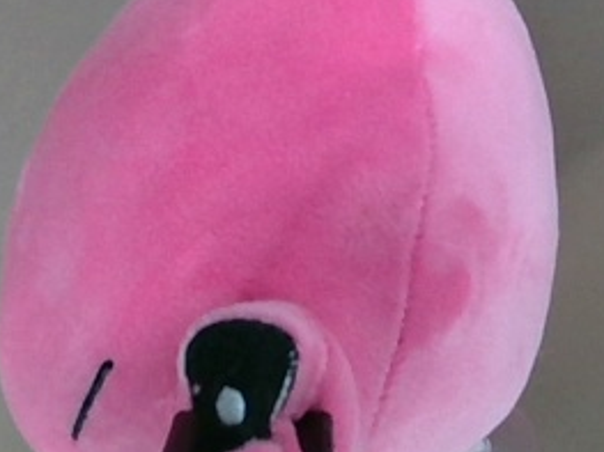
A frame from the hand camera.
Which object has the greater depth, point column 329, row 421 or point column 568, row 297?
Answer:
point column 568, row 297
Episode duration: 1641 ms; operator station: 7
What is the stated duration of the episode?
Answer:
The stated duration of the episode is 1641 ms.
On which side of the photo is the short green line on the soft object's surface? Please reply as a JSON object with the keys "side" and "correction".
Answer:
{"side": "left", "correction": "The short line is black, not green."}
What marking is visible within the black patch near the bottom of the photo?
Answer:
The black patch bears a small whitish spot.
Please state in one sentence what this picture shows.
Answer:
The picture shows a close view of a rounded pink plush toy against a plain greyish background, with dark gripper tips at the bottom edge.
